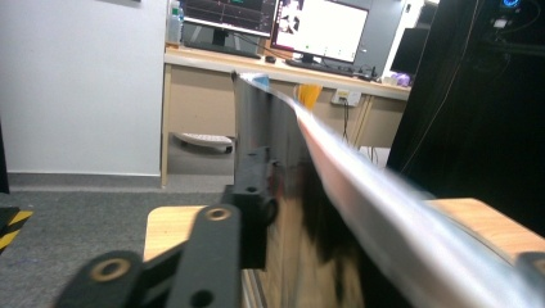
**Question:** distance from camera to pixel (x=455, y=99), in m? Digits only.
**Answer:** 1.50

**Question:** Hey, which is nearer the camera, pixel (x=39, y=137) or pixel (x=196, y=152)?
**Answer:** pixel (x=39, y=137)

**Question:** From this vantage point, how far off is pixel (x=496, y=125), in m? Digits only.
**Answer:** 1.45

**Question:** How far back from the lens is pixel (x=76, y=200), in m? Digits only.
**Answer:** 1.32

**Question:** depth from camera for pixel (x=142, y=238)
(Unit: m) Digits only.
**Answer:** 1.19

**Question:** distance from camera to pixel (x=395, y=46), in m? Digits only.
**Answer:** 2.22

